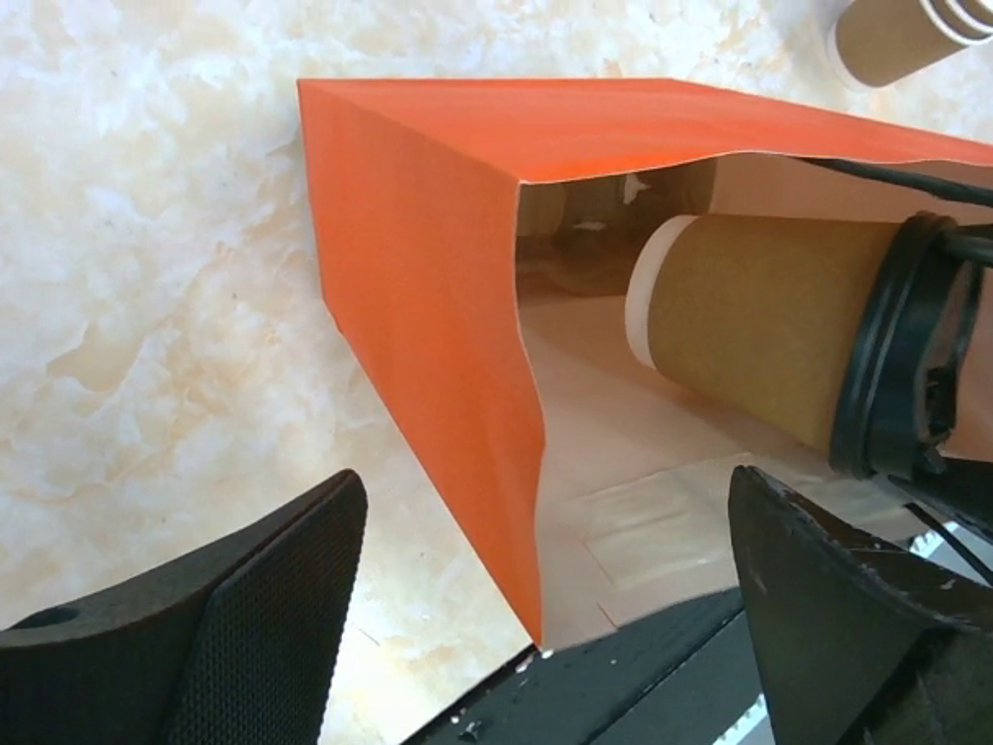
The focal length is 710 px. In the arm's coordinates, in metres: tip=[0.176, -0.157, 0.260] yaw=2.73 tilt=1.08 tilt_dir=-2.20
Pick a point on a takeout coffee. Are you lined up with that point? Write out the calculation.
Takeout coffee: at (758, 320)
Where the gripper would land if lowered vertically: (372, 502)
Error right in the picture ≈ 0.088 m
Error up in the picture ≈ 0.055 m
Picture right, in the arm's axes = (cos(yaw), sin(yaw)) = (cos(2.73), sin(2.73)) = (-0.916, 0.400)
Picture up, in the arm's axes = (-sin(yaw), cos(yaw)) = (-0.400, -0.916)
Move = error right * picture right + error up * picture up = 0.088 * (-0.916, 0.400) + 0.055 * (-0.400, -0.916) = (-0.103, -0.015) m
Goal = tip + move = (0.176, -0.157) + (-0.103, -0.015) = (0.073, -0.172) m
Length of the move = sqrt((-0.103)^2 + (-0.015)^2) = 0.104 m
Lined up (within 0.02 m)? 0.104 >= 0.02, so no
